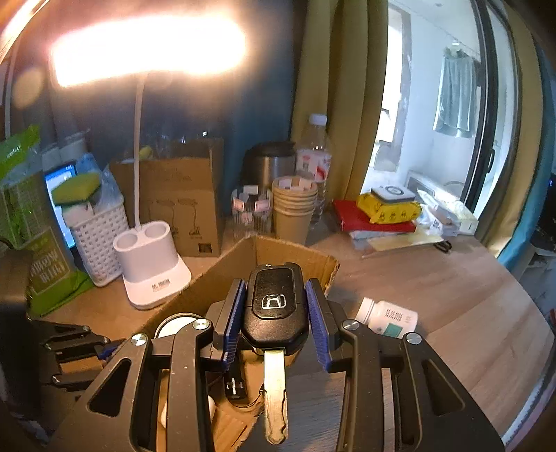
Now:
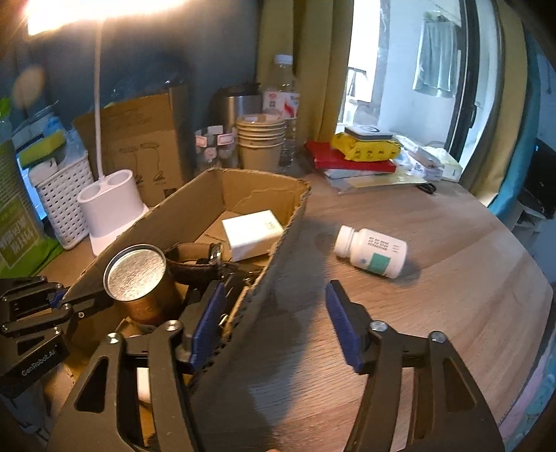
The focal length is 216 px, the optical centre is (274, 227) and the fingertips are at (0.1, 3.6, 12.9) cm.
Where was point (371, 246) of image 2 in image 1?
[387, 317]
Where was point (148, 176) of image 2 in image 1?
[184, 230]
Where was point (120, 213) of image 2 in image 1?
[155, 262]
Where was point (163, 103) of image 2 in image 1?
[203, 165]
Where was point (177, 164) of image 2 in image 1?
[214, 223]
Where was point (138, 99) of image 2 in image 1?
[179, 159]
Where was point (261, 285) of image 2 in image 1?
[295, 360]
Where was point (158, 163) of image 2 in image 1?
[194, 219]
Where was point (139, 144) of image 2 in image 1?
[176, 199]
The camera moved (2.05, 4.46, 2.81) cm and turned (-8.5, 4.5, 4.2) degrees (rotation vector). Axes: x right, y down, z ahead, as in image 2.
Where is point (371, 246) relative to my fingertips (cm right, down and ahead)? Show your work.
In image 1: (387, 317)
Lens distortion: too large to triangulate
Depth by eye ≈ 19.9 cm
Right of the camera ≈ 9.6 cm
Down from the camera ≈ 1.8 cm
From the fingertips = (right, down, depth) - fingertips = (9.6, 1.8, 19.9) - (0.1, 3.6, 12.9) = (9.5, -1.8, 7.0) cm
Would closing now pinch that exact spot? no
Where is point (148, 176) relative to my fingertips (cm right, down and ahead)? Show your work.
In image 1: (184, 230)
Lens distortion: too large to triangulate
Depth by eye ≈ 27.3 cm
Right of the camera ≈ -18.8 cm
Down from the camera ≈ -7.5 cm
From the fingertips = (right, down, depth) - fingertips = (-18.8, -7.5, 27.3) - (0.1, 3.6, 12.9) = (-18.9, -11.1, 14.4) cm
Would closing now pinch that exact spot? no
